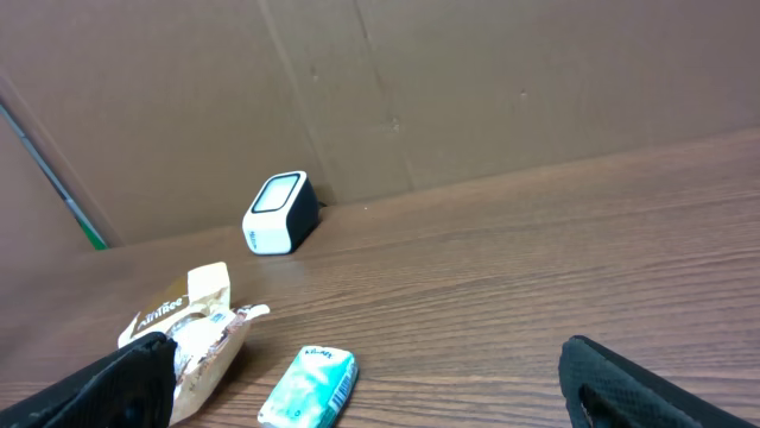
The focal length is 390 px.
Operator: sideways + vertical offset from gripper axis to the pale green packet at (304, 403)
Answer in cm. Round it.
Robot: left: 6, then down: 18
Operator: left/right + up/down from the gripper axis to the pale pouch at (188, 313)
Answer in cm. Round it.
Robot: left: 20, then down: 19
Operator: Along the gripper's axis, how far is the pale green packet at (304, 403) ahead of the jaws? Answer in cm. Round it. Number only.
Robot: 13
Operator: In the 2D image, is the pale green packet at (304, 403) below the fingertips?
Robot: yes
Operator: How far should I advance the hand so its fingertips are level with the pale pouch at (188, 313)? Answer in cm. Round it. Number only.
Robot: 25
